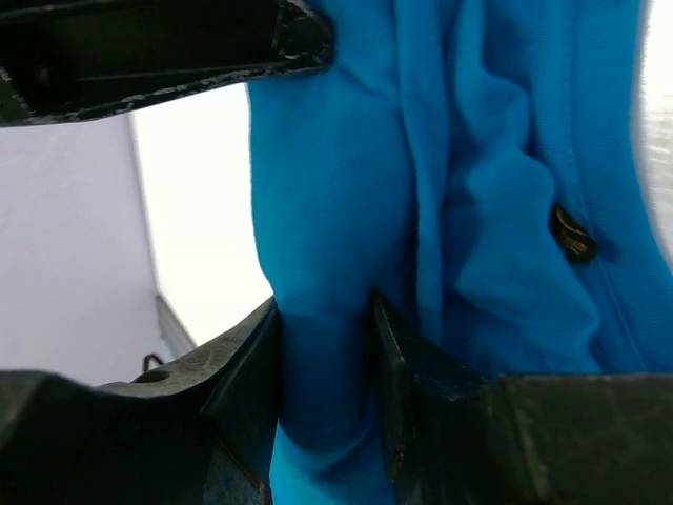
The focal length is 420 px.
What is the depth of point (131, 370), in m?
0.65
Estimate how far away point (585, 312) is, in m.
0.10
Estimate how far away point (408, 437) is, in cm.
6.8
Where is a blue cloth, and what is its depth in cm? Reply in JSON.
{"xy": [412, 167], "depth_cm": 11.8}
